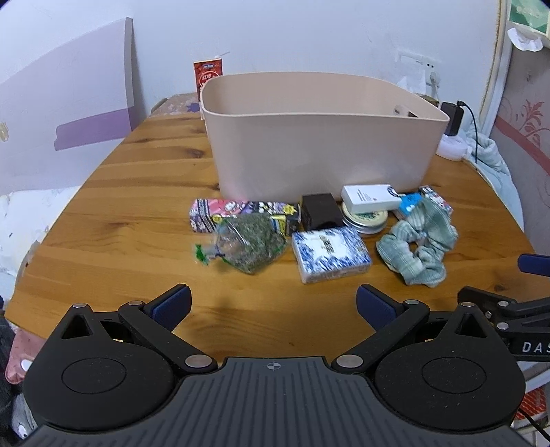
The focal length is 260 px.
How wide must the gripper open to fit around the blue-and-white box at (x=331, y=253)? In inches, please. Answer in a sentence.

A grasp on the blue-and-white box at (x=331, y=253) requires a jaw opening of about 1.8in.

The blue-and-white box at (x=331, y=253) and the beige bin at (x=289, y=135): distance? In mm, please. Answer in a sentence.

From the blue-and-white box at (x=331, y=253) to the beige bin at (x=289, y=135) it is 110mm.

